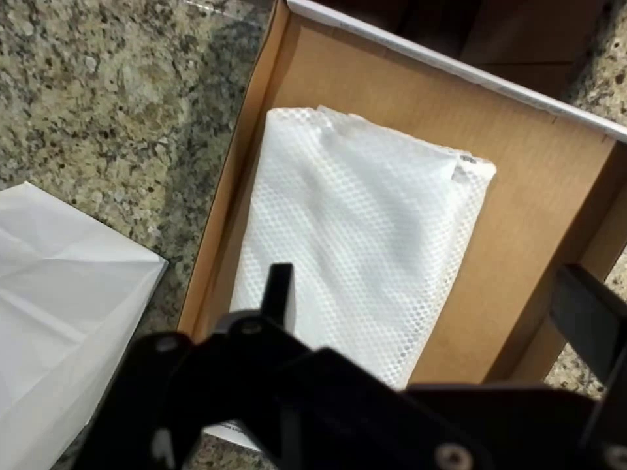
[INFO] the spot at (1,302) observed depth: 0.32 meters
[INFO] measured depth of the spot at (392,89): 0.39 meters
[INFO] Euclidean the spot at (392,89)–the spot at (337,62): 0.05 meters
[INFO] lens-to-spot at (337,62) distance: 0.39 meters
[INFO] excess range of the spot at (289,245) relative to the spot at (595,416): 0.34 meters
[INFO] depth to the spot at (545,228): 0.41 meters
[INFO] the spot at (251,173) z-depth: 0.43 meters
